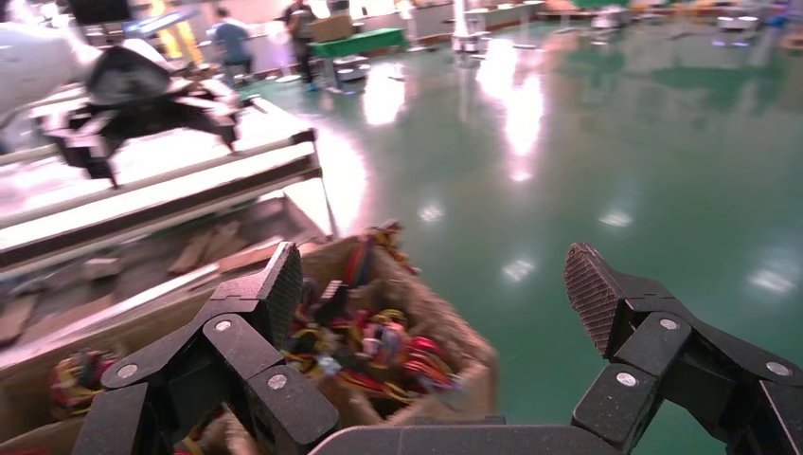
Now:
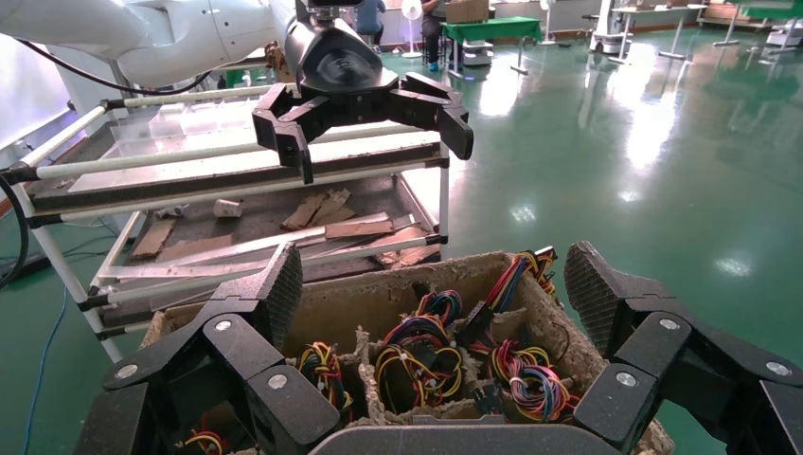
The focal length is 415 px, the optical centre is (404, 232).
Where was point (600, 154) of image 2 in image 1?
[480, 142]
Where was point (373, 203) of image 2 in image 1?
[265, 228]
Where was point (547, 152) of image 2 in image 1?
[433, 148]
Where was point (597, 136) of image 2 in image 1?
[475, 126]
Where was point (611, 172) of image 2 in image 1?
[497, 158]
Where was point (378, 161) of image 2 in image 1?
[252, 183]
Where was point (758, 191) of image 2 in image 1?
[612, 149]
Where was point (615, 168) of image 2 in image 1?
[499, 153]
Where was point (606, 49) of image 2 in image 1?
[469, 48]
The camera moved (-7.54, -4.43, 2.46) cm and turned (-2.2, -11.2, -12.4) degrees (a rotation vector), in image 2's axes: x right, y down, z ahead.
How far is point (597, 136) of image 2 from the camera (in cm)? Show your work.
Same point in image 1: (475, 126)
Lens distortion: small
Corrected for the turn = (475, 126) rotated by (2.2, 11.2, 12.4) degrees = (588, 130)
Disparity in x = 588 - 597 = -9 px, too small to triangulate
Depth: about 323.0 cm
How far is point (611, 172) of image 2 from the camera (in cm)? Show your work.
Same point in image 1: (497, 158)
Lens distortion: small
Corrected for the turn = (497, 158) rotated by (2.2, 11.2, 12.4) degrees = (605, 168)
Disparity in x = 605 - 611 = -6 px, too small to triangulate
Depth: about 268.6 cm
